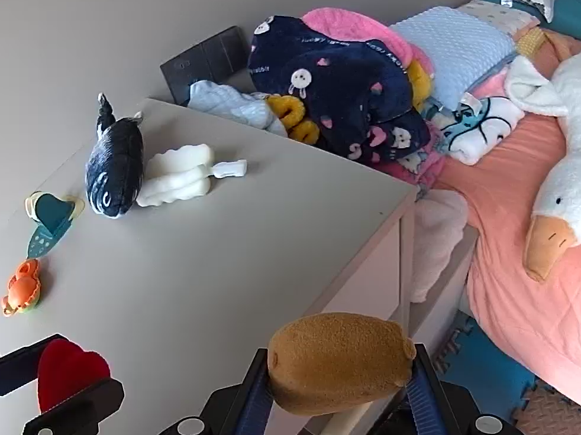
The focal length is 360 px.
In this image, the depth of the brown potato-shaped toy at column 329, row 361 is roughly 0.10 m.
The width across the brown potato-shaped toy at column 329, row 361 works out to 0.03 m.
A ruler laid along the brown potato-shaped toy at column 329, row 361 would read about 0.04 m.
